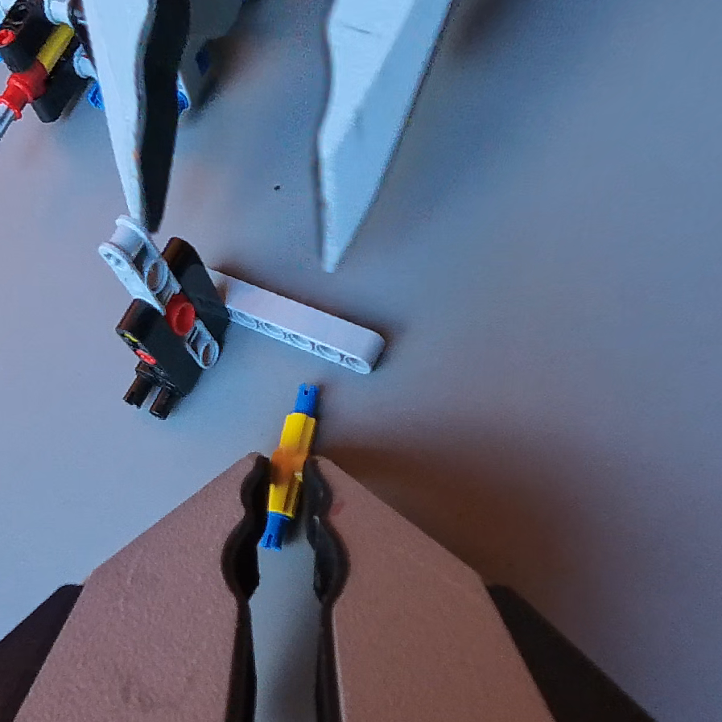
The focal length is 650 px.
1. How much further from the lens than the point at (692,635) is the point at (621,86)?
Relative to the camera, the point at (621,86) is deeper than the point at (692,635) by 2.5 inches.
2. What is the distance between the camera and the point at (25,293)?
The range from the camera to the point at (25,293) is 7.3 inches.
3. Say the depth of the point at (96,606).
From the lens, the point at (96,606) is about 3.2 inches away.
